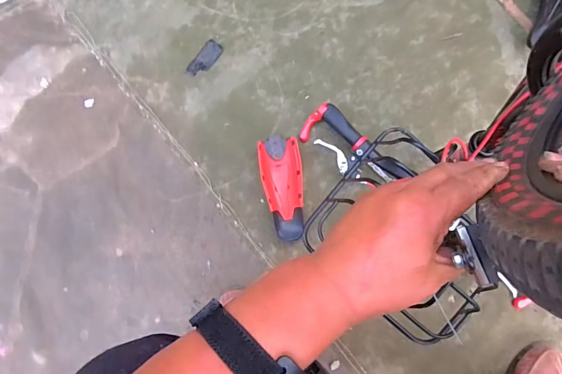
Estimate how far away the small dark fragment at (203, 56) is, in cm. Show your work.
Endpoints: (218, 43), (192, 75)
Real size: about 8.6 cm
Size in pixels = sqrt((218 - 192)^2 + (75 - 43)^2) = 41 px
Focal length: about 380 px
Distance = focal length * real size / size in pixels = 380 * 8.6 / 41 = 79.7 cm
